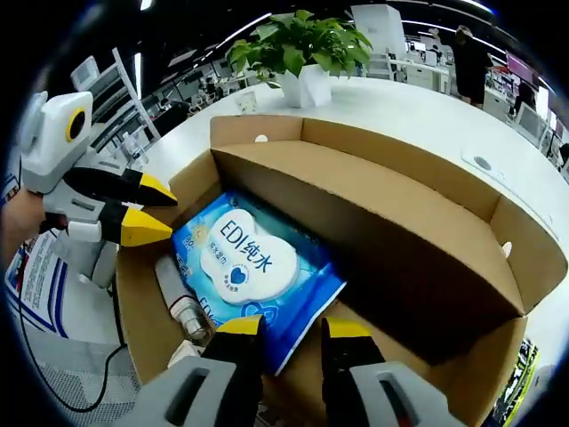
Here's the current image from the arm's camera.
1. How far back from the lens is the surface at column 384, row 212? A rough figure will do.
It's about 0.08 m away.
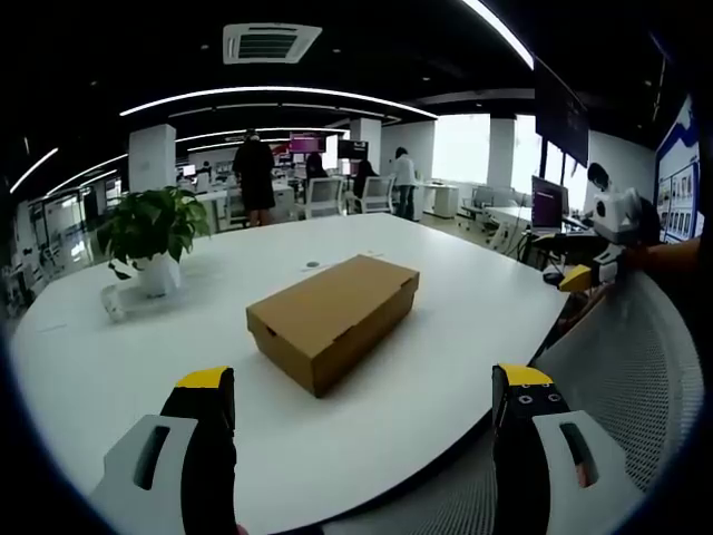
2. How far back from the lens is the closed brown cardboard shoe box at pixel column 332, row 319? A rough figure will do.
It's about 0.33 m away.
